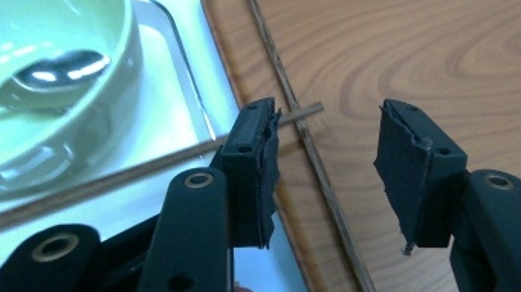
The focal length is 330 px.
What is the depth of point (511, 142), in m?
0.18
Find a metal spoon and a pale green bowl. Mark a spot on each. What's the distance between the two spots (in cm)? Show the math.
Metal spoon: pixel (45, 89), depth: about 15.6 cm
Pale green bowl: pixel (54, 3), depth: about 16.3 cm
Offset in the image plane: about 4.3 cm
Depth offset = 16.3 - 15.6 = 0.7 cm
Straight-line distance = sqrt(offset in the image plane^2 + depth offset^2) = sqrt(4.3^2 + 0.7^2) = 4.4 cm
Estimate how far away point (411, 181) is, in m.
0.08
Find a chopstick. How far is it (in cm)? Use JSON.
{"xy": [355, 260], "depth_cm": 14.8}
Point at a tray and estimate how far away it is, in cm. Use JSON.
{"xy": [460, 23], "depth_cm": 21.4}
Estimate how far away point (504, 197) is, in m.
0.07
